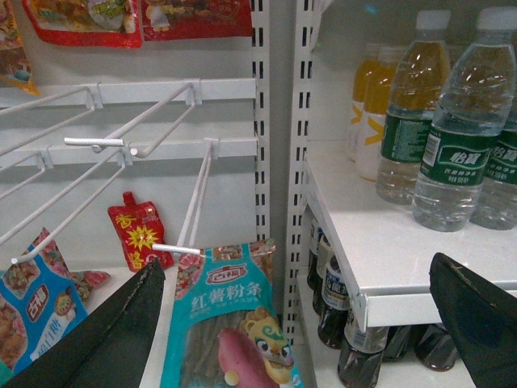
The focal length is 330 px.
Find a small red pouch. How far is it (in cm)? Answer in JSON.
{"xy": [139, 226], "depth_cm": 63.1}
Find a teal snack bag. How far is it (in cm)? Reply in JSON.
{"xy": [227, 339], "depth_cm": 47.3}
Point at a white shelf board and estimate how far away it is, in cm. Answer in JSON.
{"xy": [384, 250], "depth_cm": 35.0}
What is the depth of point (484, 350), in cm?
8.0
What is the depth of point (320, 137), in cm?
59.1
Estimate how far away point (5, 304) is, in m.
0.340
